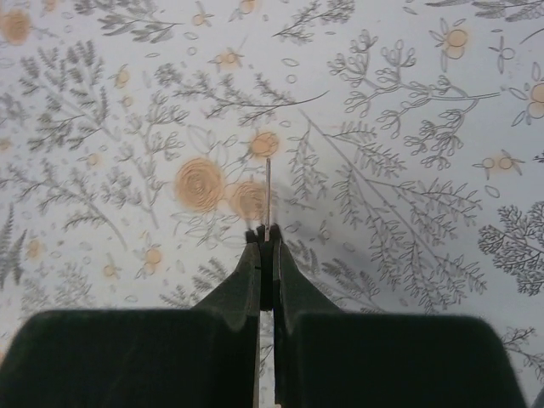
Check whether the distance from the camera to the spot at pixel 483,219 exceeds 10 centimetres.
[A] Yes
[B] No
[A] Yes
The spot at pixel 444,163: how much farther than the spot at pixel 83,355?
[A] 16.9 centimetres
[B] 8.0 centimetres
[A] 16.9 centimetres
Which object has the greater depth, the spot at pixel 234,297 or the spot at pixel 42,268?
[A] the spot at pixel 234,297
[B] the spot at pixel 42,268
[B] the spot at pixel 42,268
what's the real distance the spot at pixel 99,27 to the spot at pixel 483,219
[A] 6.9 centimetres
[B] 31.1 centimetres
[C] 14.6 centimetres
[B] 31.1 centimetres
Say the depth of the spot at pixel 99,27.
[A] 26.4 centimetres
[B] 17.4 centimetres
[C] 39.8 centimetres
[A] 26.4 centimetres
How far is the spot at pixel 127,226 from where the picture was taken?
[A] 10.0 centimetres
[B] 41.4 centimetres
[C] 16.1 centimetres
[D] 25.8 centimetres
[D] 25.8 centimetres
